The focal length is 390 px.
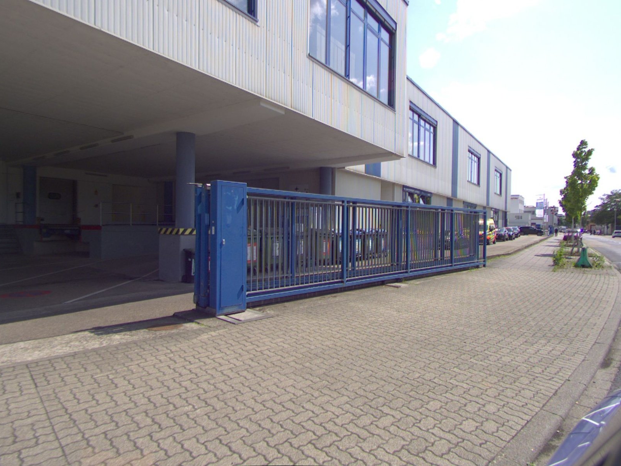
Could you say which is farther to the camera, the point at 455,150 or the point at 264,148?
the point at 455,150

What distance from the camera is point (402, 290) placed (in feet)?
29.2

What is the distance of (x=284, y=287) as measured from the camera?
721 centimetres

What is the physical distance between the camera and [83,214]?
70.8 ft

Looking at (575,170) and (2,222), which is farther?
(575,170)

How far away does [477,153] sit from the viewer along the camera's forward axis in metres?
41.9

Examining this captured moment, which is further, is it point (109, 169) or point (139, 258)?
point (109, 169)

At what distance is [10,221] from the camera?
60.9ft

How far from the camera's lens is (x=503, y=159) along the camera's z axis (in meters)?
55.0

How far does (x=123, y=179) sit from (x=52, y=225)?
5.86 meters

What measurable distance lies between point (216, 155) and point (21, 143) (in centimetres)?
728

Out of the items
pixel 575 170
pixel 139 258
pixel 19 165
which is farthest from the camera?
pixel 575 170

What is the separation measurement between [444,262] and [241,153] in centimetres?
890

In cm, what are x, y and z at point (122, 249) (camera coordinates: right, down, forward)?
(-851, 71, 1687)

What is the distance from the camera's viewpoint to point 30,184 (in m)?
17.7

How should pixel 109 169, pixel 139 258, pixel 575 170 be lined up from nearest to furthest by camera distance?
pixel 139 258, pixel 109 169, pixel 575 170

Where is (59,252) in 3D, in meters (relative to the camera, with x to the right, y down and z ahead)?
(-12.33, 0.93, 18.14)

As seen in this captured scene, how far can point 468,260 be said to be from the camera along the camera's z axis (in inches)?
532

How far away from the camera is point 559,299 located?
28.2 feet

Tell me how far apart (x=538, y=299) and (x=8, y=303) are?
1090 centimetres

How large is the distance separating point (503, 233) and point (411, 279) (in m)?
41.2

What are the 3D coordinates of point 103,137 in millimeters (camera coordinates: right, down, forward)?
(-7194, -3193, 12896)

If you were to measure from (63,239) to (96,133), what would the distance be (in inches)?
317
